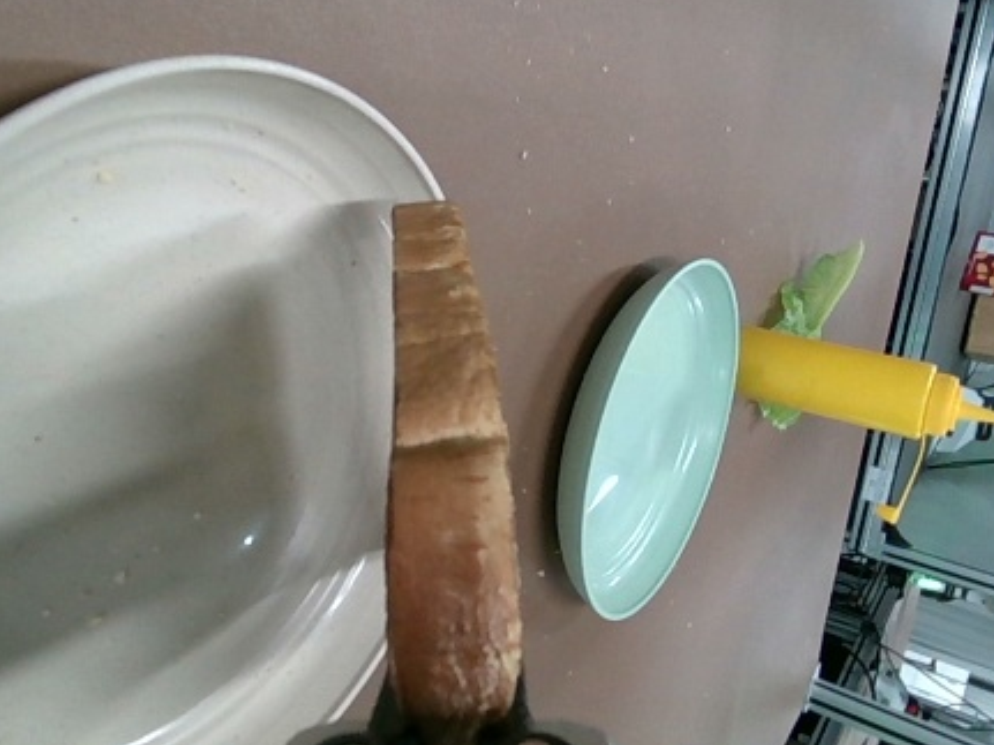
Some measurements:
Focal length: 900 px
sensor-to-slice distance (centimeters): 12
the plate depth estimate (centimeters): 19
